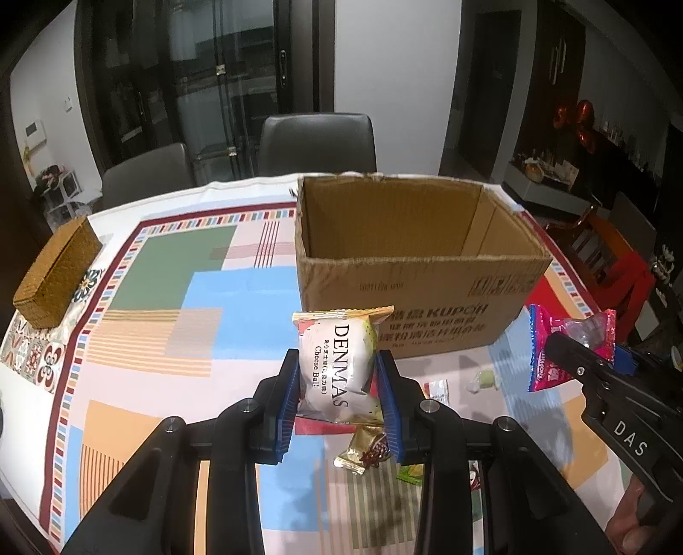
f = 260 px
For the pink candy packet at (539, 350) and the open cardboard box at (410, 282), whose distance to the camera is larger? open cardboard box
For the gold-wrapped sweet at (367, 448) and the table at (162, 299), whose distance to the camera is larger? table
For the surface at (466, 107) and the white cheese-ball packet at (337, 367), whose distance to the camera is larger? surface at (466, 107)
For the surface at (503, 141) and the surface at (521, 248), whose distance to the camera is larger? surface at (503, 141)
